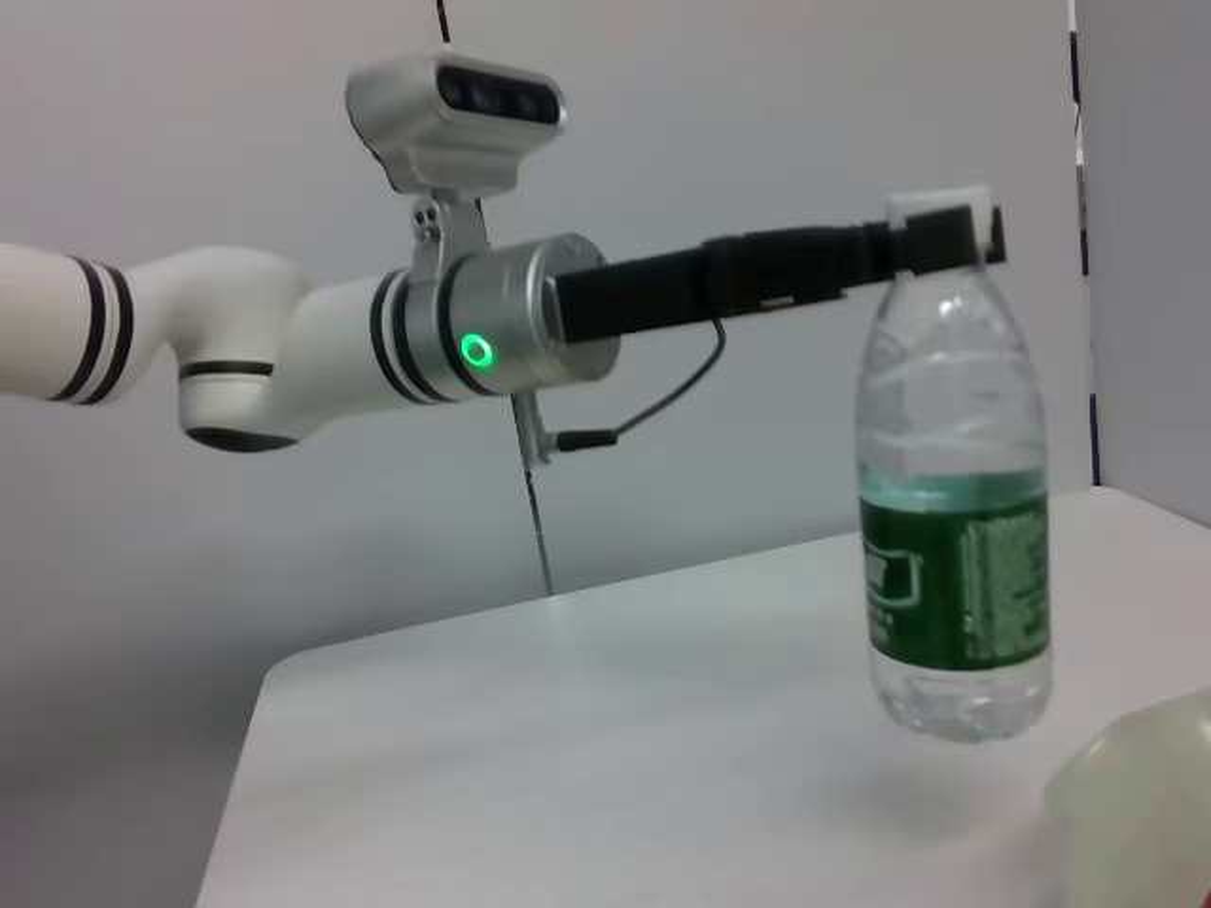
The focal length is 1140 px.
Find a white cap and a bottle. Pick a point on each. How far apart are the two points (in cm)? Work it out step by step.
White cap: pixel (922, 203), depth: about 36.2 cm
Bottle: pixel (948, 417), depth: about 36.5 cm
Gap in the image plane: about 6.8 cm
Depth gap = 36.5 - 36.2 = 0.3 cm
Straight-line distance = sqrt(gap in the image plane^2 + depth gap^2) = sqrt(6.8^2 + 0.3^2) = 6.8 cm
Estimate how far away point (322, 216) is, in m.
0.724
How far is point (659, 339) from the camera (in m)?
0.785
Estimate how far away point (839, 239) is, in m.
0.373
